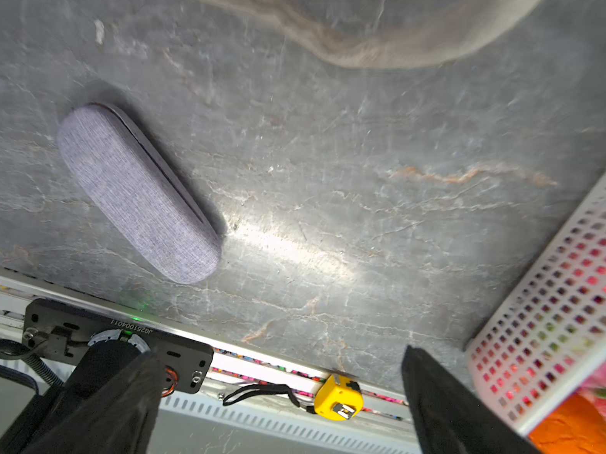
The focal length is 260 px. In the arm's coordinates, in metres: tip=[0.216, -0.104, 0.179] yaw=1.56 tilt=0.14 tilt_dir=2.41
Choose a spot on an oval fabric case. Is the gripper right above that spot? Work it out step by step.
Oval fabric case: at (123, 173)
Spot straight below the gripper: (258, 208)
Error right in the image ≈ -0.103 m
Error up in the image ≈ 0.041 m
Image right, in the arm's axes = (cos(yaw), sin(yaw)) = (cos(1.56), sin(1.56)) = (0.011, 1.000)
Image up, in the arm's axes = (-sin(yaw), cos(yaw)) = (-1.000, 0.011)
Move = error right × image right + error up × image up = -0.103 × (0.011, 1.000) + 0.041 × (-1.000, 0.011) = (-0.042, -0.103) m
Target = tip + move = (0.216, -0.104) + (-0.042, -0.103) = (0.174, -0.207) m
Distance to move = √((-0.042)² + (-0.103)²) = 0.111 m
Lined up (within 0.02 m)? 0.111 ≥ 0.02, so no
